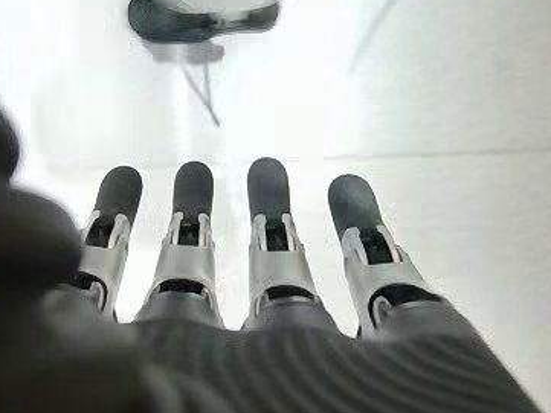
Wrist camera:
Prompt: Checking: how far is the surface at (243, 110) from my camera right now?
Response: 0.509 meters

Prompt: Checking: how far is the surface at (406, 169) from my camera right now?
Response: 0.533 meters

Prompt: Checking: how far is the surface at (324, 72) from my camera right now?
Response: 0.502 meters

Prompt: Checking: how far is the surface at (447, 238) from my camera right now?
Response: 0.556 meters

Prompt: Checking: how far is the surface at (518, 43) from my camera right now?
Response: 0.502 meters

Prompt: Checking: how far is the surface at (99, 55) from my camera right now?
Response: 0.470 meters

